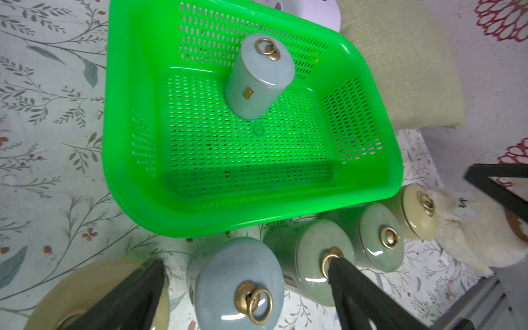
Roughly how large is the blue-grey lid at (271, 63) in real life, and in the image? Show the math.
Actual size ≈ 7.7 cm
Opposite edges: (245, 38), (290, 82)
Apparent size = √((290 − 245)² + (82 − 38)²) = 63 px
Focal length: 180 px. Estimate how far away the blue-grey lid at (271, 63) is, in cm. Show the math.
Distance from the camera = focal length × actual size ÷ apparent size = 180 × 7.7 ÷ 63 = 22.0 cm
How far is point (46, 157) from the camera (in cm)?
19.7
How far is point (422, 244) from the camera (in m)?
0.399
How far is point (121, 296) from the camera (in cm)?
6.9
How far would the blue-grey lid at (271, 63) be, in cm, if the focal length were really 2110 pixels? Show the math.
Distance from the camera = focal length × actual size ÷ apparent size = 2110 × 7.7 ÷ 63 = 257.9 cm
